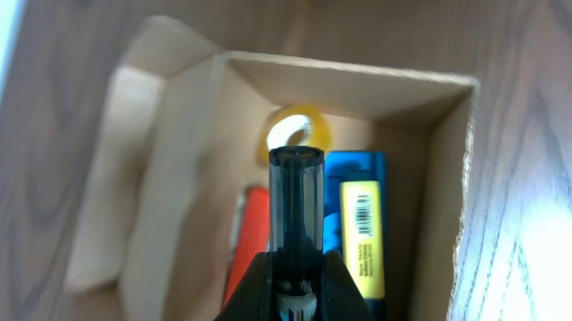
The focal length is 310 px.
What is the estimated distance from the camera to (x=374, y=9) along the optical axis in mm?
262

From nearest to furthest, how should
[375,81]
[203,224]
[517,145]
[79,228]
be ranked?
[375,81], [203,224], [517,145], [79,228]

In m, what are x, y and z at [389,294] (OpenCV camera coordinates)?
(0.078, 0.101, 0.231)

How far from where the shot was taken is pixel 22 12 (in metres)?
0.371

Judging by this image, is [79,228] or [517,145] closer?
[517,145]

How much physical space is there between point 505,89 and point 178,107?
0.246 metres

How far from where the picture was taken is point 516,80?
0.229m

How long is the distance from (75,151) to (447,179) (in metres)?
0.347

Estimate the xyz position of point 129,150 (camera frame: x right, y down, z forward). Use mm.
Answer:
(-140, -9, 279)

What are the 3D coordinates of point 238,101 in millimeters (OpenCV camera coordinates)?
(-31, -39, 207)

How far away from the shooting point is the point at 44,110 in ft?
1.127

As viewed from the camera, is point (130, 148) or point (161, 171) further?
point (130, 148)

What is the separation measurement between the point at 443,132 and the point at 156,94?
24.1 centimetres

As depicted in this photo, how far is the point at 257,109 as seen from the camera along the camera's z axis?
0.787 ft

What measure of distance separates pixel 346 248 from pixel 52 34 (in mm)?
396

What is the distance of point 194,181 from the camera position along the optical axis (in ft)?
0.580

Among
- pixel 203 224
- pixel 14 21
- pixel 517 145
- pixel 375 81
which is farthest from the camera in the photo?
pixel 14 21

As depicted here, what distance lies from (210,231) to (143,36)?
13.1 cm

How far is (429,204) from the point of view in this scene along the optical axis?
0.202m

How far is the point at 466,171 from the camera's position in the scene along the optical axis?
142mm

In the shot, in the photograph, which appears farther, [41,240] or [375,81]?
[41,240]

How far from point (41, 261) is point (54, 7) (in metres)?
0.283

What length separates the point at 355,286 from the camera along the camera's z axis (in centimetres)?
7.2
